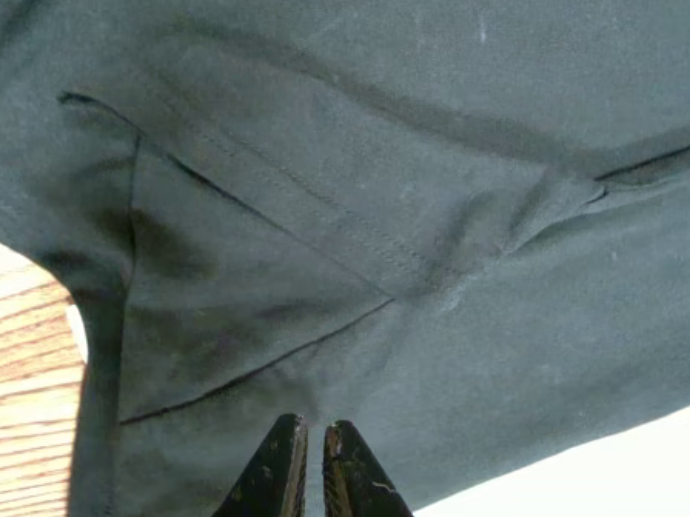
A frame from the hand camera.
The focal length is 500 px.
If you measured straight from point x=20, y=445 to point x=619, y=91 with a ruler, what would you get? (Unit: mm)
They're about 283 millimeters apart.
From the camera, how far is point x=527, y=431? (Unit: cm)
24.2 centimeters, roughly.
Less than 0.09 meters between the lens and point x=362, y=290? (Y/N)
N
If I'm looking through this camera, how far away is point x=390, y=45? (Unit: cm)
18.8 centimeters from the camera.
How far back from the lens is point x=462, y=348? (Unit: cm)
Estimated at 22.5 centimeters.
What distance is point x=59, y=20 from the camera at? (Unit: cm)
16.1 centimeters from the camera.
